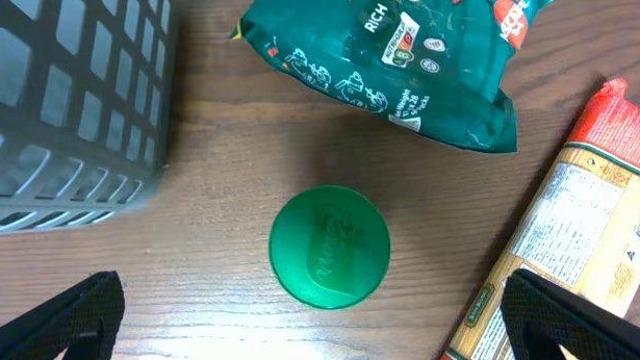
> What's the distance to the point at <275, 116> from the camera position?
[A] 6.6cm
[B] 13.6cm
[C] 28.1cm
C
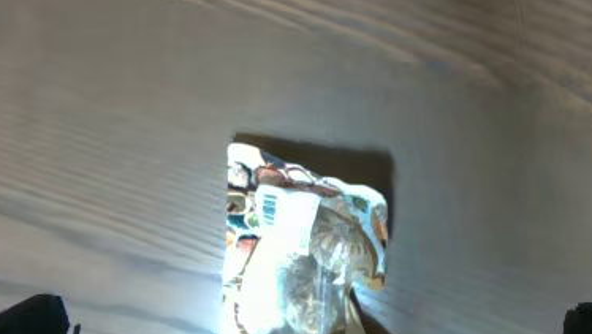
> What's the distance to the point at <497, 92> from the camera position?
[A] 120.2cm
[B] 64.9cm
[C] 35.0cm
C
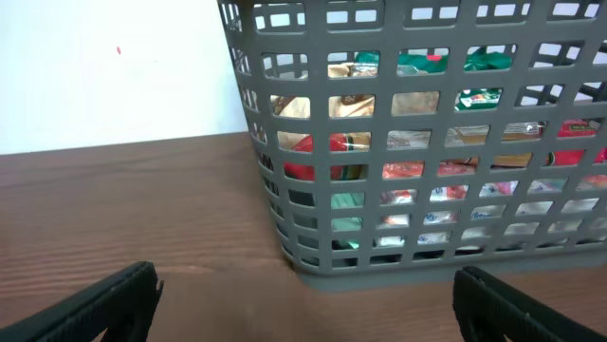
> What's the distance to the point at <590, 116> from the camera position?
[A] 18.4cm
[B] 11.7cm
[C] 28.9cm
A
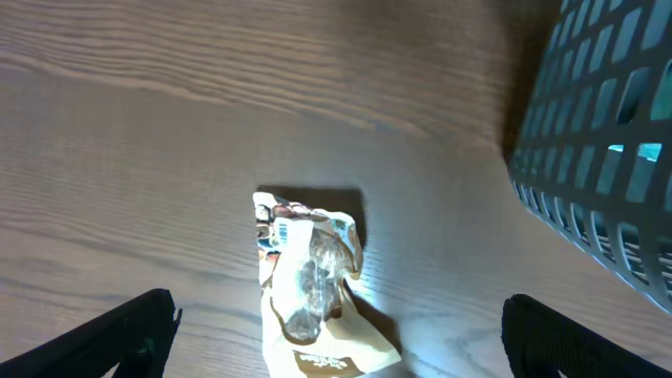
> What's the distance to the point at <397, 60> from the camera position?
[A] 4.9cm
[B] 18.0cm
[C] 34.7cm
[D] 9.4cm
C
